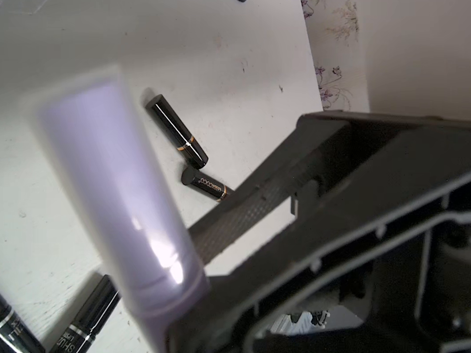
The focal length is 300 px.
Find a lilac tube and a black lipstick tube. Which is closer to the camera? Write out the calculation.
Lilac tube: pixel (149, 290), depth ≈ 6.9 cm
Black lipstick tube: pixel (164, 115), depth ≈ 27.5 cm
Compare the depths: 6.9 < 27.5
Answer: lilac tube
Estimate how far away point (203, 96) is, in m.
0.343
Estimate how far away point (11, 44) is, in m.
0.199
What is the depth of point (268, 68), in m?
0.466
